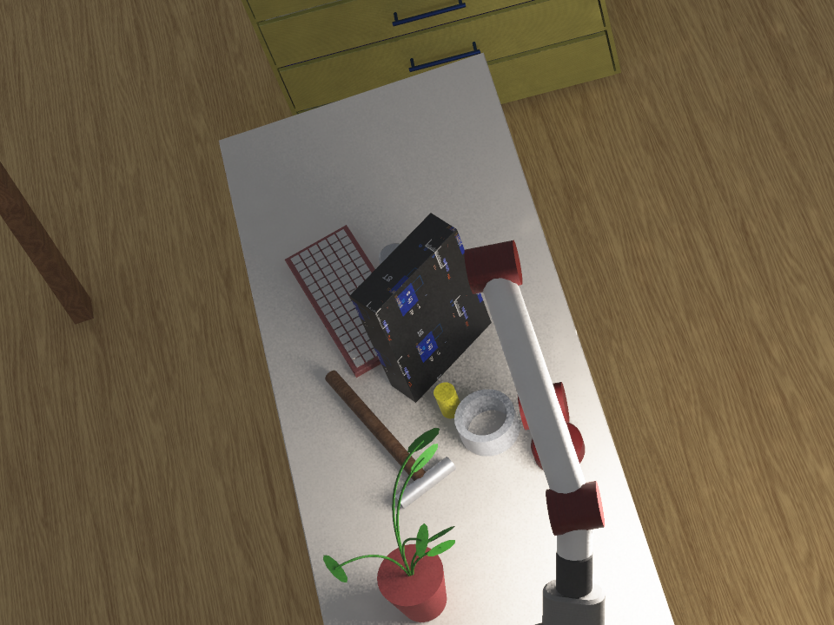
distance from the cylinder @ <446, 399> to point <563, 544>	0.60 m
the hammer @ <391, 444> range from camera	3.39 m
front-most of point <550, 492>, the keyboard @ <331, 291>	point <550, 492>
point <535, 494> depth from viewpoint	3.31 m
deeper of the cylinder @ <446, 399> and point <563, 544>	the cylinder @ <446, 399>
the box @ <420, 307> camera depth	3.32 m
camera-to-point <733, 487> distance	4.12 m
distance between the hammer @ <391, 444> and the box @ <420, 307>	0.25 m
